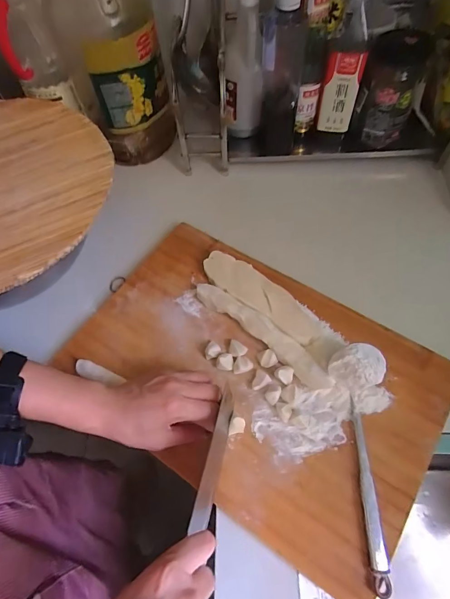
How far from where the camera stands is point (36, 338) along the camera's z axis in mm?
576

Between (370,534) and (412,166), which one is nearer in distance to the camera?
(370,534)

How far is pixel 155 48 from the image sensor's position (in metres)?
0.529

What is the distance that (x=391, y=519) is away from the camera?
378 mm

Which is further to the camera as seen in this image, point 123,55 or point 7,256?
point 123,55

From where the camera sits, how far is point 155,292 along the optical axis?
0.522 metres

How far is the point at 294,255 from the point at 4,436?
0.673 meters

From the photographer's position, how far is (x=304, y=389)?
446 mm

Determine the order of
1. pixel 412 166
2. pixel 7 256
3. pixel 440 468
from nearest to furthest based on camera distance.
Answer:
pixel 7 256 → pixel 440 468 → pixel 412 166

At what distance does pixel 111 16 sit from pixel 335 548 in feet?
2.304

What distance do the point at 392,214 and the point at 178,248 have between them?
453 millimetres

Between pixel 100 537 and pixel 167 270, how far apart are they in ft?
1.444

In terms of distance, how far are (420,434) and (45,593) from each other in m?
0.438

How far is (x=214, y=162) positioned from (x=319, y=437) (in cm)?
49.8

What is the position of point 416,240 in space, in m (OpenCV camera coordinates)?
(0.397, -0.122, 0.716)

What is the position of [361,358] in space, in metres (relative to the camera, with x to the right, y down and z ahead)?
(0.159, 0.069, 0.402)

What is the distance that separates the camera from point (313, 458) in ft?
1.345

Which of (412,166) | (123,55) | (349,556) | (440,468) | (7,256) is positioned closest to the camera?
(349,556)

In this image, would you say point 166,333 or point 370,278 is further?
point 370,278

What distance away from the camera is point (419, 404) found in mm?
425

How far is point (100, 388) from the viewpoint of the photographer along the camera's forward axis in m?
0.384

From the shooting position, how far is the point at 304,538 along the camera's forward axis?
37.2cm

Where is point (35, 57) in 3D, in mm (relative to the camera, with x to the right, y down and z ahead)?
(-317, -405, 577)
